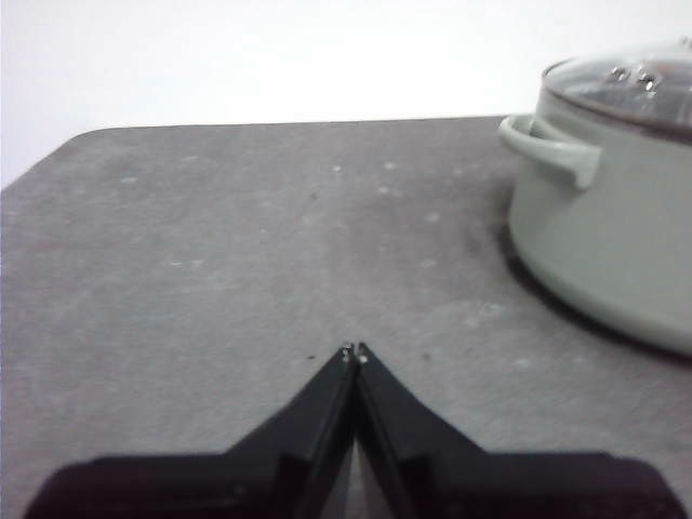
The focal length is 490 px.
Is the steamer located at column 606, row 228 right of the gripper or left of it?

Right

